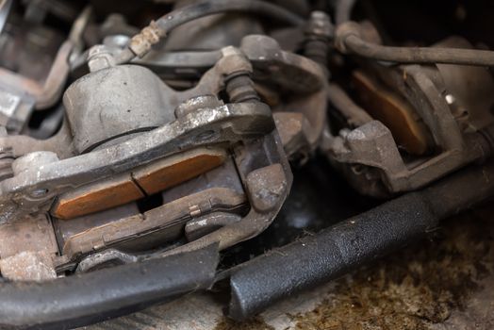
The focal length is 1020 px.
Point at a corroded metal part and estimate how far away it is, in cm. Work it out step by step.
Position in the image: (138, 184)
Endpoints: (51, 212), (224, 152)
Apparent span = √((224 - 51)² + (212 - 152)²) = 183 px
Real span ≈ 12.0 cm
Distance from the camera = focal length · real span / apparent span = 1020 · 12.0 / 183 = 66.9 cm
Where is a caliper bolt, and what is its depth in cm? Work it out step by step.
Position in the image: (318, 37)
Endpoints: (317, 62), (320, 11)
Apparent span = √((320 - 317)² + (62 - 11)²) = 51 px
Real span ≈ 3.9 cm
Distance from the camera = focal length · real span / apparent span = 1020 · 3.9 / 51 = 78.0 cm
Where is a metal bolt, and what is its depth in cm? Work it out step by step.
Position in the image: (240, 88)
Endpoints: (228, 74), (254, 101)
Apparent span = √((254 - 228)² + (101 - 74)²) = 37 px
Real span ≈ 2.5 cm
Distance from the camera = focal length · real span / apparent span = 1020 · 2.5 / 37 = 68.9 cm
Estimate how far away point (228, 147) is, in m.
0.694
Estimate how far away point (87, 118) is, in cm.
67.5
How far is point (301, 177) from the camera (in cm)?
80.1
